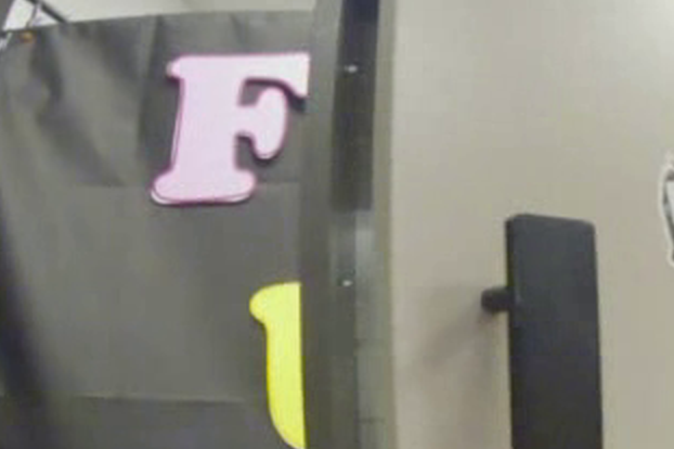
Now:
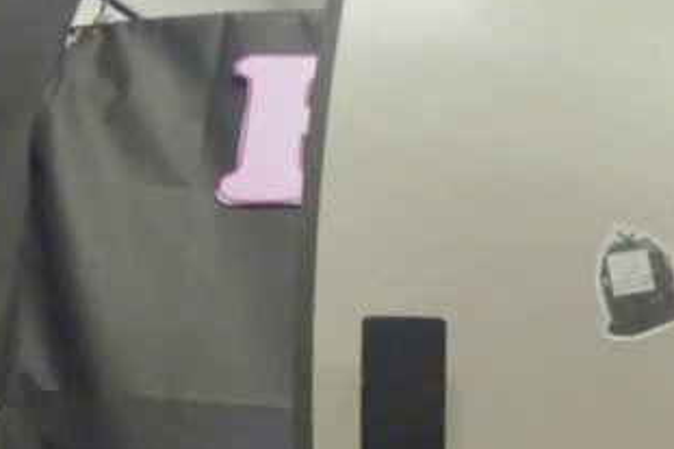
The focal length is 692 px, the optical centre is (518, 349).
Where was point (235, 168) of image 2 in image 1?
[169, 167]
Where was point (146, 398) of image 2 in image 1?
[92, 398]
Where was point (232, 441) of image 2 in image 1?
[180, 438]
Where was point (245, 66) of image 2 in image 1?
[178, 67]
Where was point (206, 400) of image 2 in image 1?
[153, 397]
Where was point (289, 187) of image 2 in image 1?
[224, 185]
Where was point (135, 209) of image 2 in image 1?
[72, 210]
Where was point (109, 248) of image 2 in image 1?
[48, 250]
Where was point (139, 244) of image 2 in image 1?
[78, 245]
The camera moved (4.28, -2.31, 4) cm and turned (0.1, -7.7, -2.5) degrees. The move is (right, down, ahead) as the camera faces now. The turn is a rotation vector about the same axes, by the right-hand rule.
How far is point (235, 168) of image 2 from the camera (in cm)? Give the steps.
Same point in image 1: (169, 167)
Lens distortion: too large to triangulate
Estimated depth ~ 101.9 cm
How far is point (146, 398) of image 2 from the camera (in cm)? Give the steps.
Same point in image 1: (92, 398)
Lens distortion: too large to triangulate
Estimated depth ~ 89.3 cm
